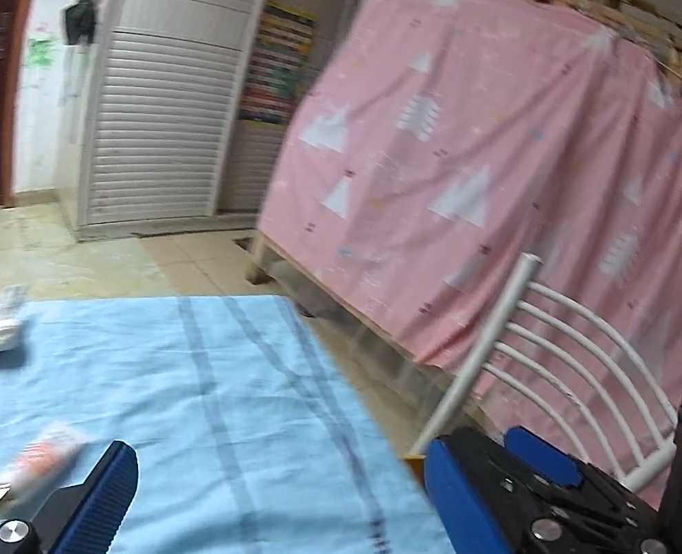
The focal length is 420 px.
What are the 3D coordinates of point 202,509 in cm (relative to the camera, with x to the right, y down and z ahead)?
(-7.2, 12.4, 19.3)

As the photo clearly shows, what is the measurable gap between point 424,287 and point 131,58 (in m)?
1.554

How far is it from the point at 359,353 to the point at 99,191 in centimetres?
141.1

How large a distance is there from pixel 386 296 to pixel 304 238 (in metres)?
0.426

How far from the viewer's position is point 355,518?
0.223 meters

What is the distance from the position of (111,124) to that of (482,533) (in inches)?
79.54

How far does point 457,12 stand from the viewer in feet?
4.290

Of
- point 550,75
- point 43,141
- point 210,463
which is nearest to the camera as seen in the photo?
point 210,463

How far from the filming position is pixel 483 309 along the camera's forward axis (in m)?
1.276

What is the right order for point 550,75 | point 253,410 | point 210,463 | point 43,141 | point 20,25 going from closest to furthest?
point 210,463
point 253,410
point 550,75
point 20,25
point 43,141

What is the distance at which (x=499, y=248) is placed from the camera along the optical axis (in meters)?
1.252

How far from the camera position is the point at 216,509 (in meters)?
0.195

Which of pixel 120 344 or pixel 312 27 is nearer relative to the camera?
pixel 120 344

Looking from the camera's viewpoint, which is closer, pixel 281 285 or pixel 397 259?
pixel 397 259

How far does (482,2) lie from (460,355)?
1.259m

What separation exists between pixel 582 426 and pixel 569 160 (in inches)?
31.19

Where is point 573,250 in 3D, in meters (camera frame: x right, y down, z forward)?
(0.721, -0.102, 1.168)

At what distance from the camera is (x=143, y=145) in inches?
70.85

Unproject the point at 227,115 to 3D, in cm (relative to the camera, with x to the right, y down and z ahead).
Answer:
(-55.6, -85.4, 203.2)

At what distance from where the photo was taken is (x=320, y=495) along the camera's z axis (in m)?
0.229

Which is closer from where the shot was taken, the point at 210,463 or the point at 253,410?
the point at 210,463

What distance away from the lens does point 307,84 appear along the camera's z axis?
7.614 ft

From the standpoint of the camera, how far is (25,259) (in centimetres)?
152.6
